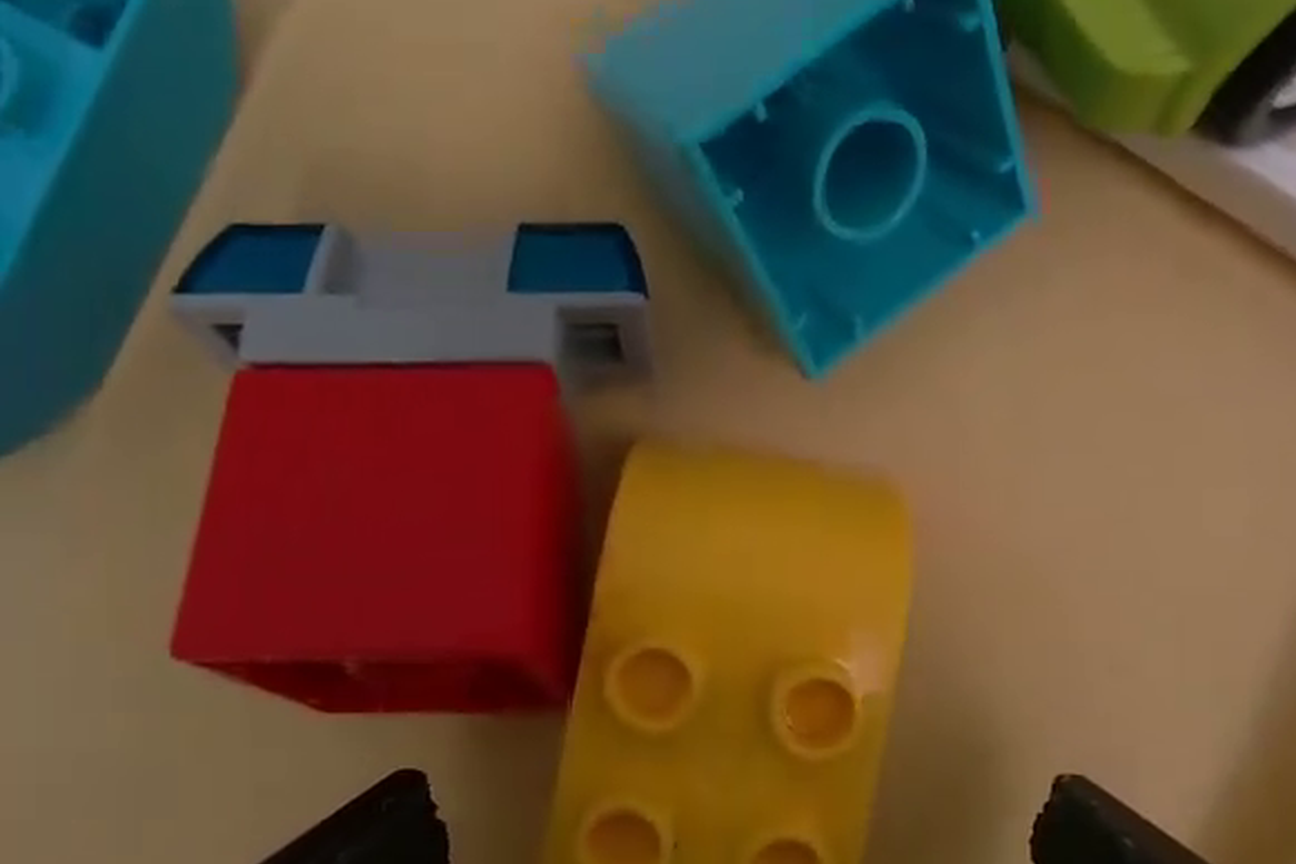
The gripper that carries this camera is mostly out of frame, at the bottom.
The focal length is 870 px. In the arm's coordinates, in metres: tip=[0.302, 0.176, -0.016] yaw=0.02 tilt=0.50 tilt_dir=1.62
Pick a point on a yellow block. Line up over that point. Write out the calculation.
Yellow block: at (724, 720)
Going straight down, the gripper lands at: (736, 822)
Error right in the picture ~ -0.001 m
Error up in the picture ~ 0.013 m
Picture right, in the arm's axes = (cos(yaw), sin(yaw)) = (cos(0.02), sin(0.02)) = (1.000, 0.020)
Picture up, in the arm's axes = (-sin(yaw), cos(yaw)) = (-0.020, 1.000)
Move = error right * picture right + error up * picture up = -0.001 * (1.000, 0.020) + 0.013 * (-0.020, 1.000) = (-0.001, 0.013) m
New position = tip + move = (0.302, 0.176) + (-0.001, 0.013) = (0.301, 0.189) m
Length of the move = sqrt((-0.001)**2 + 0.013**2) = 0.013 m
Already lined up (within 0.02 m)? 0.013 < 0.02, so yes
